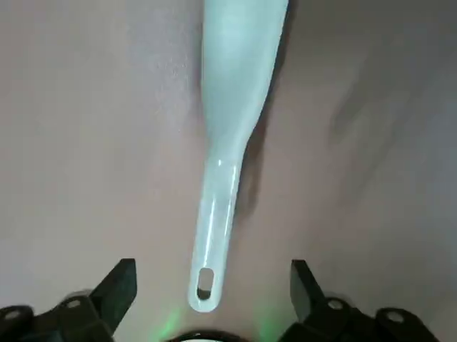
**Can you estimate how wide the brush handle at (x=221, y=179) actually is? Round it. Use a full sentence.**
To grasp the brush handle at (x=221, y=179), the gripper must open about 2cm.

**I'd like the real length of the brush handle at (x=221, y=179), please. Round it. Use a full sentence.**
The longest visible dimension of the brush handle at (x=221, y=179) is 11cm.

